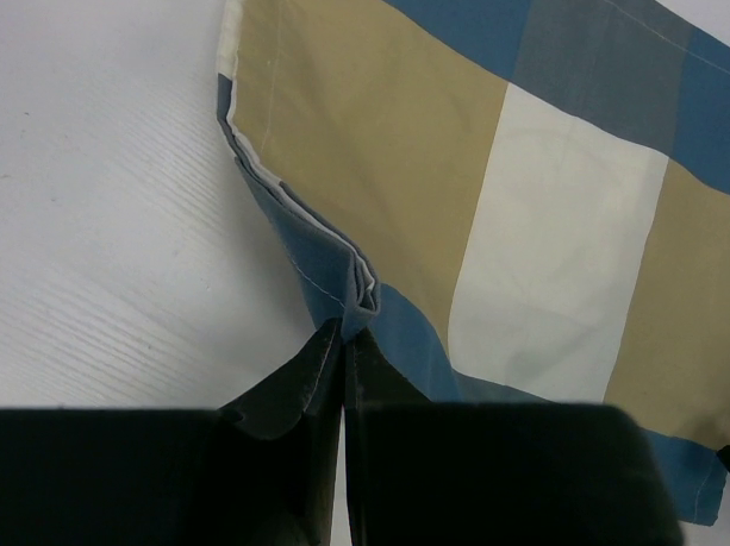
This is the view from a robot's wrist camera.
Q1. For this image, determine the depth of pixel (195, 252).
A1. 0.249 m

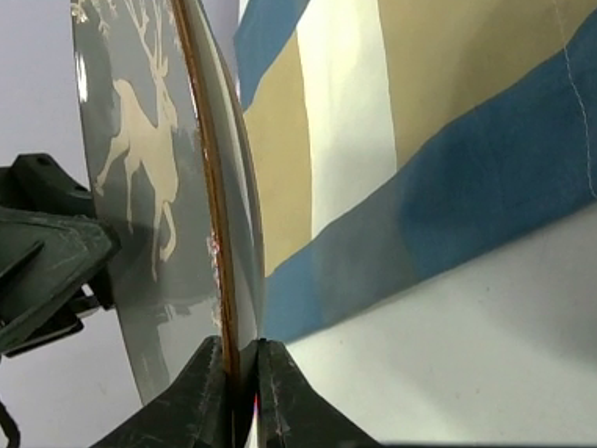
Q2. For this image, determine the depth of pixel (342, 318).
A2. 0.438 m

